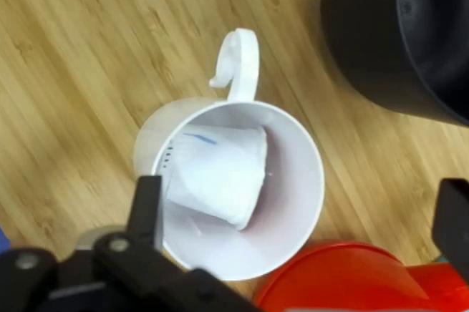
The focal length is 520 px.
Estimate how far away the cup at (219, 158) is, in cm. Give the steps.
True span ~ 4.1 cm
Edges: (197, 210), (232, 128)
Span in pixels = sqrt((232 - 197)**2 + (210 - 128)**2) = 89 px
Depth = focal length * true span / span in pixels = 520 * 4.1 / 89 = 24.0 cm
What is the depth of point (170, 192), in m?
0.236
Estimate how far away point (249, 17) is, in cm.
28.5
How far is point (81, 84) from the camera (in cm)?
26.8
